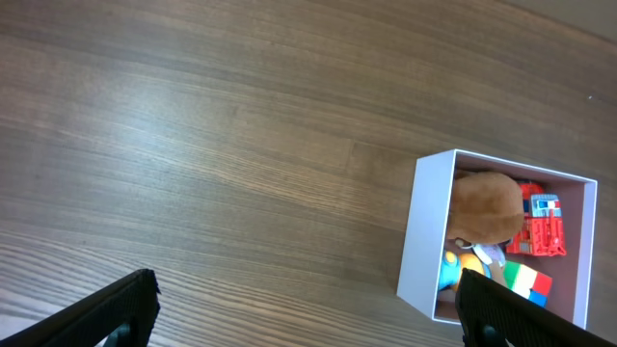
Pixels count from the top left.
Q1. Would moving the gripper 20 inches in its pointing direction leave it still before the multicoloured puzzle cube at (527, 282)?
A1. no

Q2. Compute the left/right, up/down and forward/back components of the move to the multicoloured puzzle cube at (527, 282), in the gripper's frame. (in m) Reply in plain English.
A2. Using the gripper's own axes, the move from the fingertips to the multicoloured puzzle cube at (527, 282) is 0.275 meters to the right, 0.222 meters down and 0.220 meters forward.

